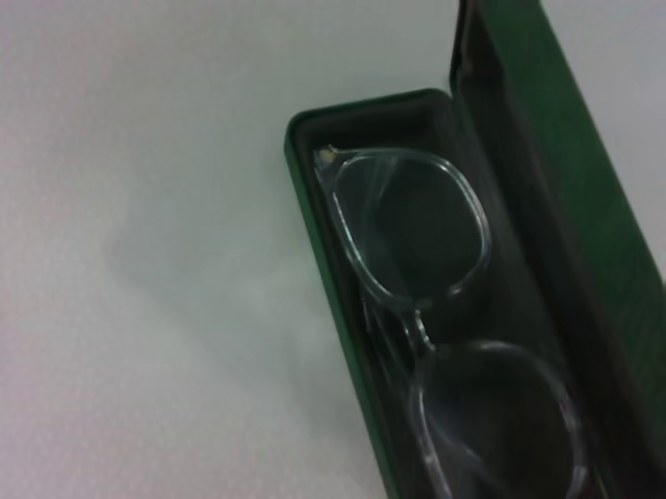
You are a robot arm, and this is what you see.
camera-to-pixel x=612, y=119 distance: 27.8 centimeters
range to pixel x=615, y=139: 27.5 centimeters
true distance pixel x=612, y=119 to pixel x=24, y=274: 24.2 centimeters
camera-to-pixel x=241, y=464 distance: 20.8 centimeters
distance from camera to pixel x=335, y=78: 25.5 centimeters
measured depth of pixel x=24, y=274: 21.1 centimeters
